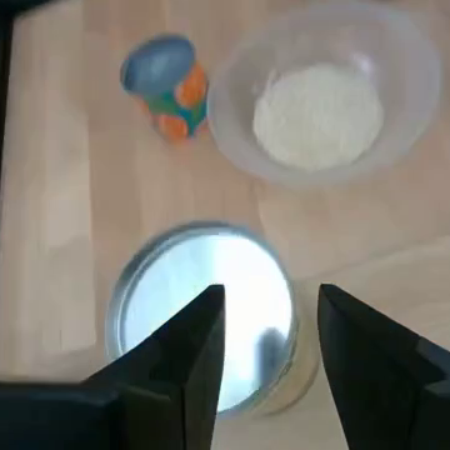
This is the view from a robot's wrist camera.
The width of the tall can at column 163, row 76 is 5.5 centimetres.
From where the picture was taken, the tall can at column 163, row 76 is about 31.2 centimetres away.
